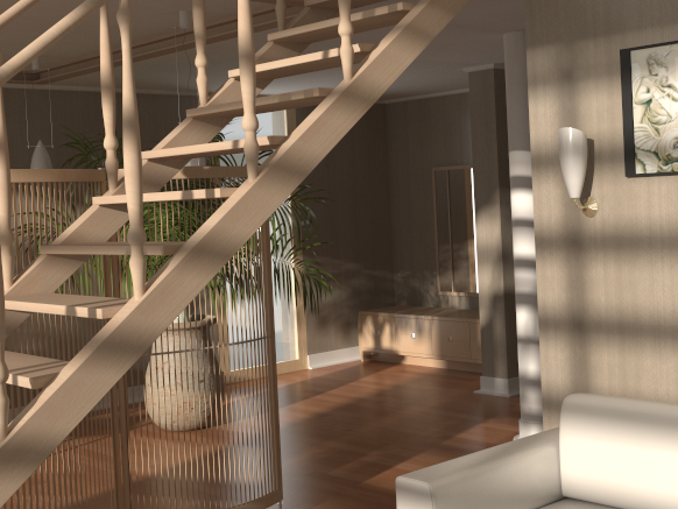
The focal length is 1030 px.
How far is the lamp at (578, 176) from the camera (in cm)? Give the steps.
Endpoints: (572, 127), (585, 215)
Physical size: about 35.0 cm
Apparent size = sqrt((585 - 572)^2 + (215 - 127)^2) = 89 px
Distance = focal length * physical size / apparent size = 1030 * 35.0 / 89 = 405.1 cm
